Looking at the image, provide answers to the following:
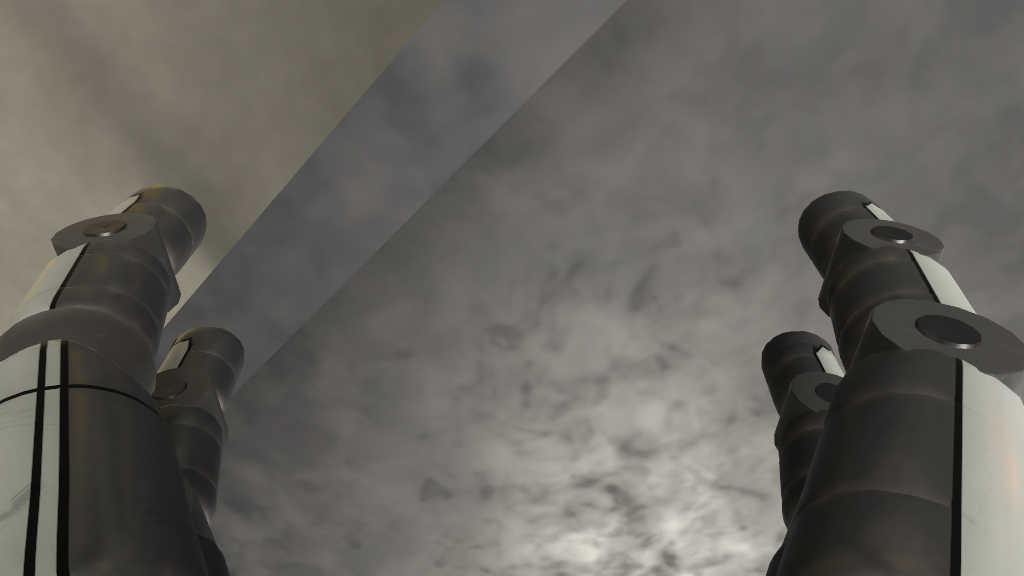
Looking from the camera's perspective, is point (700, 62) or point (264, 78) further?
point (264, 78)

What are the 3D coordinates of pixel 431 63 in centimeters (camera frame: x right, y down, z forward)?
(-3.3, -9.2, 23.3)

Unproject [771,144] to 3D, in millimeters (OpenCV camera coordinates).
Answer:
(139, -77, 304)

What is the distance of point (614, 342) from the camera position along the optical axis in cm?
36.8

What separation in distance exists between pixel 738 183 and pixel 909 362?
26.8 cm

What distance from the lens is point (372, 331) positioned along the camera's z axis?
1.196ft

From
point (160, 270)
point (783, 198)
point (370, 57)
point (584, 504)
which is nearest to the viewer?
point (160, 270)

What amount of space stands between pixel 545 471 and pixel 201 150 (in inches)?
42.52

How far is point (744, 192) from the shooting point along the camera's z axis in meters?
0.318

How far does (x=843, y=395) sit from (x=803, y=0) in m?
0.268

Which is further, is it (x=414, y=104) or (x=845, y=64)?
(x=845, y=64)

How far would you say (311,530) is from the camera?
46.1 cm

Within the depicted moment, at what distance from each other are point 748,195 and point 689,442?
0.620ft

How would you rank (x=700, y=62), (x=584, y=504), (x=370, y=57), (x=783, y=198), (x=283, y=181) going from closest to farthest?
(x=700, y=62) → (x=783, y=198) → (x=584, y=504) → (x=370, y=57) → (x=283, y=181)

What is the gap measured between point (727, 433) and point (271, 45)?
105.8 centimetres

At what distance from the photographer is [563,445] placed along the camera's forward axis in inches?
16.29

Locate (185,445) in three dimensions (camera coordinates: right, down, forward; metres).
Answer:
(-0.062, 0.030, 0.107)

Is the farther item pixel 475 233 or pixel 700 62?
pixel 475 233

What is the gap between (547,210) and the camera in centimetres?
32.3

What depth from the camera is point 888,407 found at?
61 mm

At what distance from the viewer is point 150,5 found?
1035 millimetres

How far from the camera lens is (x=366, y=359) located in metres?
0.376

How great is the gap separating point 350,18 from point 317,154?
0.930 metres
